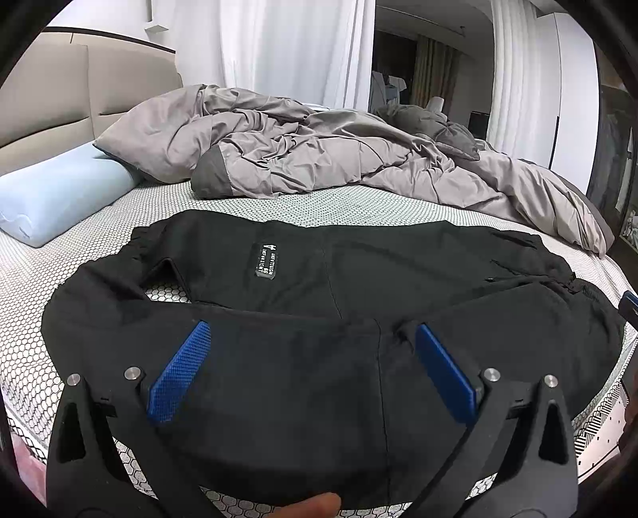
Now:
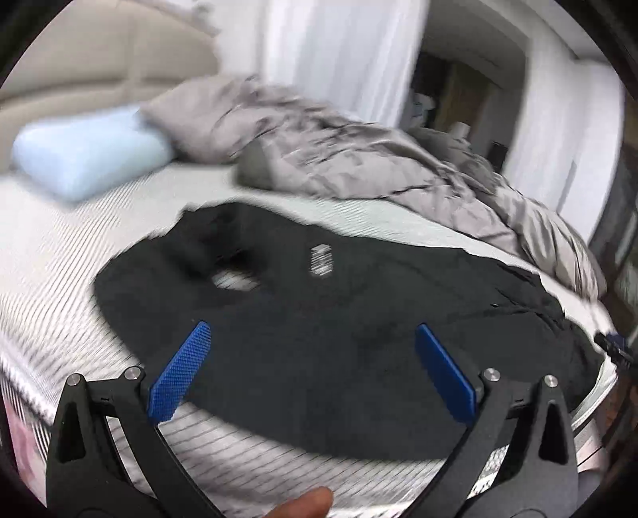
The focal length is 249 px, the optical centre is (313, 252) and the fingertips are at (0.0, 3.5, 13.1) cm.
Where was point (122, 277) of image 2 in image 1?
[60, 305]
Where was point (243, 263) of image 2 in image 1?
[172, 275]
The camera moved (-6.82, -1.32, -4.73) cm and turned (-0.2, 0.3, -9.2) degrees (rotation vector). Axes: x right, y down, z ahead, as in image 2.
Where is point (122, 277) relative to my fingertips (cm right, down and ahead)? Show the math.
In image 1: (60, 305)
Lens distortion: too large to triangulate
Depth by eye ≈ 18.6 cm
Right of the camera ≈ -18.5 cm
Down from the camera ≈ 2.4 cm
Offset = (right, down, depth) - fingertips = (-18.5, 2.4, 18.6) - (0.0, 3.5, 13.1) = (-18.5, -1.1, 5.5) cm
Between the fingers? no
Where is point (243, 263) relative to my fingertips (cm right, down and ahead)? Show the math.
In image 1: (172, 275)
Lens distortion: too large to triangulate
Depth by eye ≈ 28.9 cm
Right of the camera ≈ -8.4 cm
Down from the camera ≈ 1.2 cm
Offset = (right, down, depth) - fingertips = (-8.4, 1.2, 28.9) - (0.0, 3.5, 13.1) = (-8.4, -2.3, 15.8) cm
Between the fingers? no
